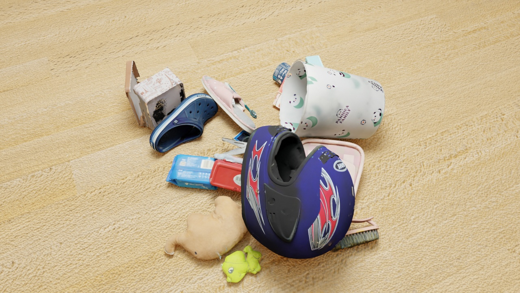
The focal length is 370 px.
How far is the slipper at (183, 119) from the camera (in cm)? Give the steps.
Edge pixels: (155, 150), (211, 97)
True size parallel to the image plane ≈ 23.5 cm
Size in the image = √((211 − 155)² + (150 − 97)²) = 77 px
Distance = focal length × true size ÷ size in the image = 370 × 23.5 ÷ 77 = 112.9 cm
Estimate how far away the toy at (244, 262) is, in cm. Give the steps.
Edge pixels: (223, 272), (261, 254)
True size parallel to the image plane ≈ 10.5 cm
Size in the image = √((261 − 223)² + (272 − 254)²) = 42 px
Distance = focal length × true size ÷ size in the image = 370 × 10.5 ÷ 42 = 92.5 cm
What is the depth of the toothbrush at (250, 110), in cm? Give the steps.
Edge pixels: (224, 82), (257, 117)
True size parallel to the image plane ≈ 16.2 cm
Size in the image = √((257 − 224)² + (117 − 82)²) = 48 px
Distance = focal length × true size ÷ size in the image = 370 × 16.2 ÷ 48 = 124.9 cm
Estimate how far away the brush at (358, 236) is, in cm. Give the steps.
Edge pixels: (331, 250), (378, 236)
True size parallel to the image plane ≈ 12.8 cm
Size in the image = √((378 − 331)² + (250 − 236)²) = 49 px
Distance = focal length × true size ÷ size in the image = 370 × 12.8 ÷ 49 = 96.7 cm
